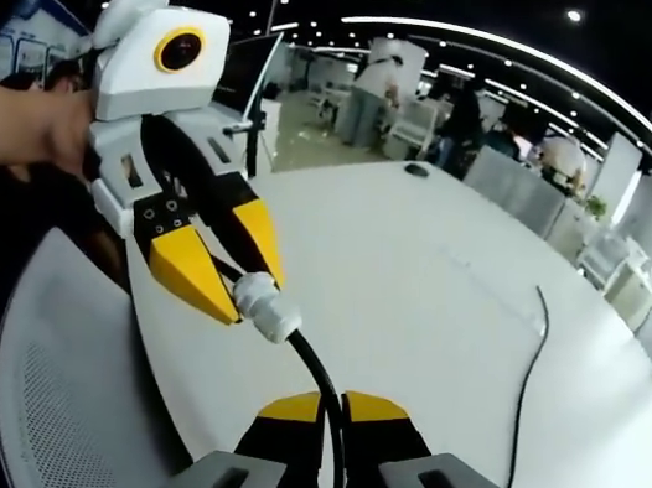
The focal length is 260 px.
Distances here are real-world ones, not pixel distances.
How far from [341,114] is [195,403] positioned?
405.2cm

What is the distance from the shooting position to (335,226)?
21.01 inches

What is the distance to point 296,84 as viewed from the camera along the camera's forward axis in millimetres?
4873

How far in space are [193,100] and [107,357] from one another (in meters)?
0.280

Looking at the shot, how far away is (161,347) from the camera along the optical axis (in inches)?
10.12

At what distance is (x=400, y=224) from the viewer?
1.941 ft

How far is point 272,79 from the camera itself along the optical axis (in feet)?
15.328

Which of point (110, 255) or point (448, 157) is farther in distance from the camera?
point (448, 157)

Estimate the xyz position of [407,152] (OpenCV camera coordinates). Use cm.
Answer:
(98.8, -113.1, 298.5)

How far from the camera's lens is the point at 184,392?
0.222 m

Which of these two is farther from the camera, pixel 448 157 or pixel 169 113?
pixel 448 157

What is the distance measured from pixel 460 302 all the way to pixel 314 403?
0.417m

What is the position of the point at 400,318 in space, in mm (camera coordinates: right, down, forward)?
(112, 110, 367)

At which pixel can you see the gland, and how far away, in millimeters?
[264, 306], 99 millimeters

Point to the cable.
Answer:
(319, 373)

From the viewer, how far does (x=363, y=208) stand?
616mm

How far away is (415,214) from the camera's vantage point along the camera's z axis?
0.651 metres

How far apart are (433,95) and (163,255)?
11.809ft

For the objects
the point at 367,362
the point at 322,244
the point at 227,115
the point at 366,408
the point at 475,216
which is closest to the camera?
the point at 366,408
